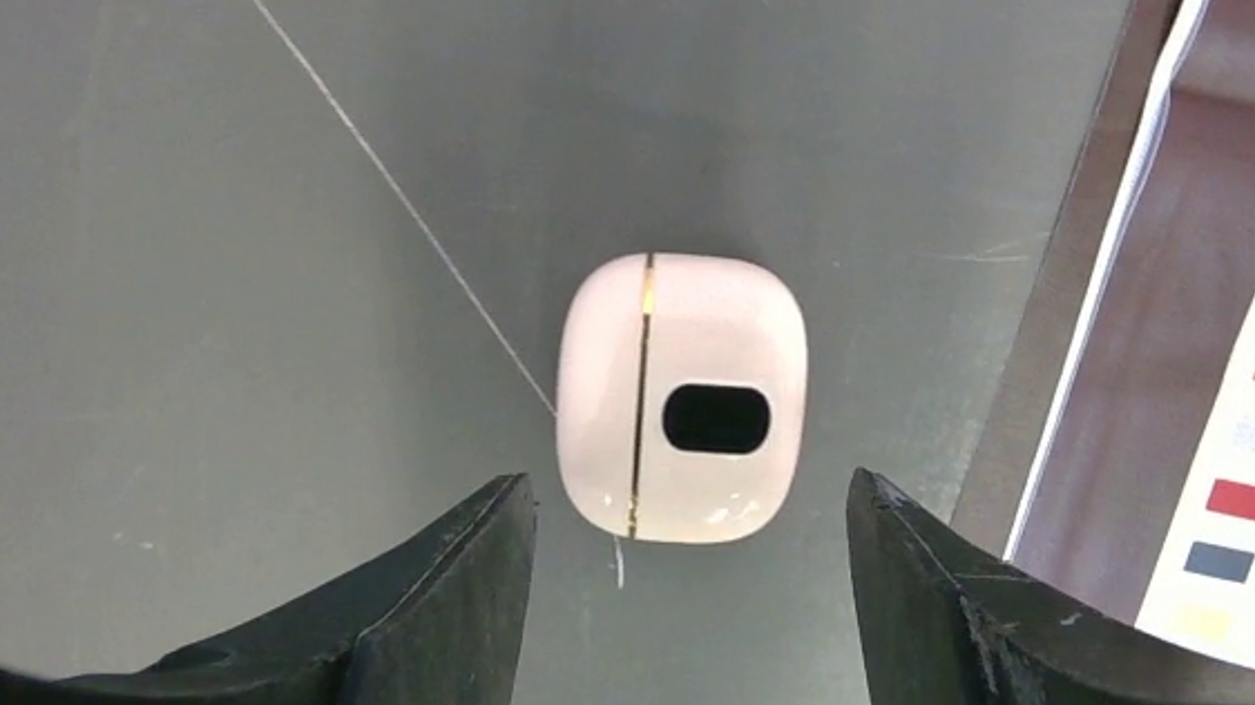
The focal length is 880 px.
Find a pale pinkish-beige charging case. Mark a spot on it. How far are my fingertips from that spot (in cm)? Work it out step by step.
Where the fingertips would meet: pixel (687, 497), depth ≈ 14.9 cm
Pale pinkish-beige charging case: pixel (682, 382), depth ≈ 15.0 cm
Ahead = object depth - fingertip depth = 15.0 - 14.9 = 0.1 cm
Right of the fingertips ≈ -0.1 cm
Down from the fingertips ≈ -2.0 cm
Distance = sqrt(ahead^2 + right^2 + down^2) = sqrt(0.1^2 + (-0.1)^2 + (-2.0)^2) = 2.0 cm
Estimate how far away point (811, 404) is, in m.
0.175
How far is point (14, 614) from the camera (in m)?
0.186
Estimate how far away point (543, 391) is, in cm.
17.5
